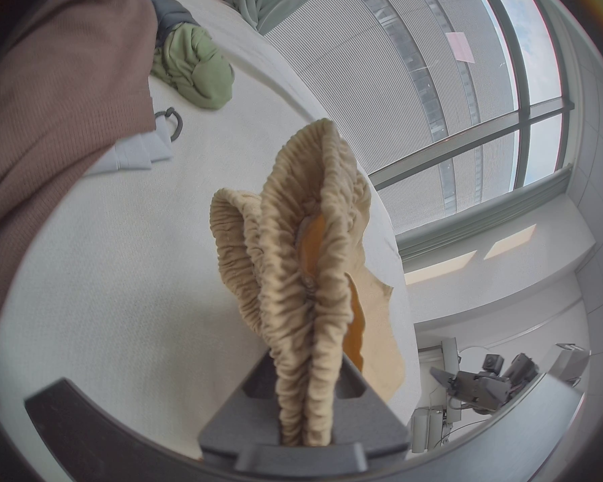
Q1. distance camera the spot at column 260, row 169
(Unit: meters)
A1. It's roughly 0.196 meters from the lens.

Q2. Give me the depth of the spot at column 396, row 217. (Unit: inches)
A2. I'd say 62.3 inches.

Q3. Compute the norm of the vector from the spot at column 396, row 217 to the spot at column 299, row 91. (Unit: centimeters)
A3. About 145.1 centimeters apart.

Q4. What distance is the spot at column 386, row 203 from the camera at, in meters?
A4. It's roughly 1.459 meters from the lens.

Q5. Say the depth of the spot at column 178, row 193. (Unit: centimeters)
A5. Looks like 11.1 centimeters.

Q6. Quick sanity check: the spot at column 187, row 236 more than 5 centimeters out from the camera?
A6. yes

